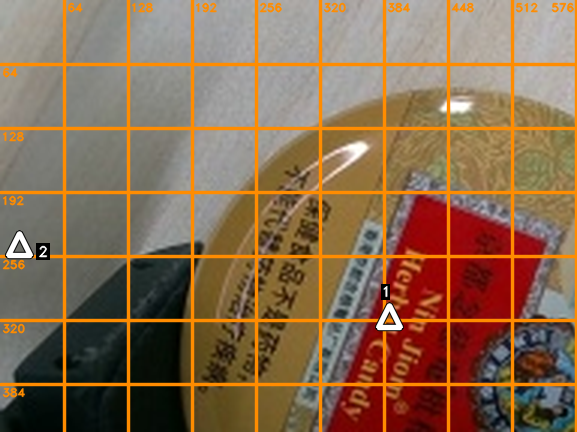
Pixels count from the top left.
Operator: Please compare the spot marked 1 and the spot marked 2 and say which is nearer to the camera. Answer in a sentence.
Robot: Depth-wise, of the spot marked 1 and the spot marked 2, the nearer is the spot marked 1.
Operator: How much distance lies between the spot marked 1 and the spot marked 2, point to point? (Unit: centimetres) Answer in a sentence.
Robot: The estimated distance from the spot marked 2 to the spot marked 1 is 6.9 centimeters.
